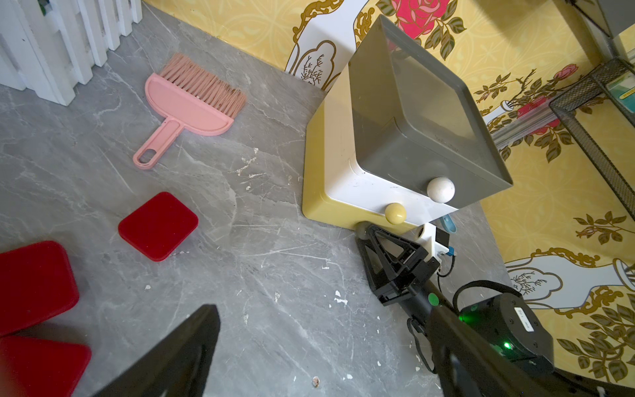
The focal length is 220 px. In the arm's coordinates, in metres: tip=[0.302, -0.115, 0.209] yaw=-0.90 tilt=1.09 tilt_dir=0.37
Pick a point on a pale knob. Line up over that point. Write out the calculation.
Pale knob: at (440, 186)
Going straight down, the gripper lands at: (227, 327)
Offset right in the picture ~ 0.172 m
Offset up in the picture ~ 0.129 m
Picture right, in the arm's axes = (cos(yaw), sin(yaw)) = (cos(-0.90), sin(-0.90)) = (0.622, -0.783)
Picture up, in the arm's axes = (-sin(yaw), cos(yaw)) = (0.783, 0.622)
Move = offset right * picture right + offset up * picture up = 0.172 * (0.622, -0.783) + 0.129 * (0.783, 0.622) = (0.208, -0.054) m
Target = tip + move = (0.302, -0.115) + (0.208, -0.054) = (0.510, -0.169) m
Distance to move = sqrt(0.208**2 + (-0.054)**2) = 0.215 m
Lined up already (within 0.02 m)? 0.215 >= 0.02, so no
